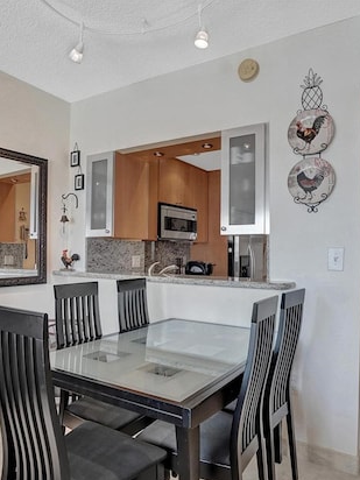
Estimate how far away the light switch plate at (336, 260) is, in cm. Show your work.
Endpoints: (336, 247), (336, 271)
Physical span ≈ 14.4 cm
Span in pixels = 271 - 247 = 24 px
Focal length ≈ 370 px
Distance from the camera = focal length × physical span / span in pixels = 370 × 14.4 / 24 = 222.0 cm
